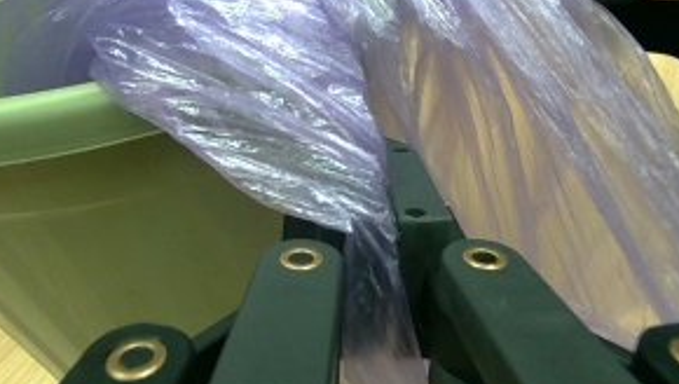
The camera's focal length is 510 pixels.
### How do the surface at column 317, row 347 and the surface at column 303, row 12 compare, which is closer to the camera?
The surface at column 317, row 347.

### In this picture, how far from the camera is the surface at column 179, row 55?
Around 9.6 centimeters.

### The surface at column 455, row 282 closer than the surface at column 57, row 10? Write 1 for yes and 0 for no.
1

### For this image, is the surface at column 312, row 277 less than 10 centimeters away from the camera? Write 1 for yes and 0 for no.
1

### Is the surface at column 415, row 36 more distant from the camera than 5 centimeters? Write 1 for yes and 0 for no.
1

